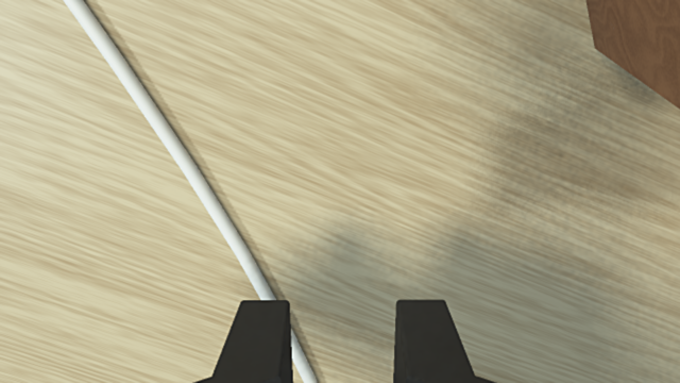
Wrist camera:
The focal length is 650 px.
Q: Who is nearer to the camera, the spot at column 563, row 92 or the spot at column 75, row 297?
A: Looking at the spot at column 563, row 92 and the spot at column 75, row 297, the camera sits closer to the spot at column 563, row 92.
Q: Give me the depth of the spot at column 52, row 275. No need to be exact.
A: From the viewpoint of this photo, the spot at column 52, row 275 is 20 cm away.
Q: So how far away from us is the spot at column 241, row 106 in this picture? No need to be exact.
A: Measured from the camera, the spot at column 241, row 106 is 18 cm away.
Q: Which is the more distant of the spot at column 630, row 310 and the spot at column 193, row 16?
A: Between the spot at column 630, row 310 and the spot at column 193, row 16, the object deeper in the scene is the spot at column 630, row 310.
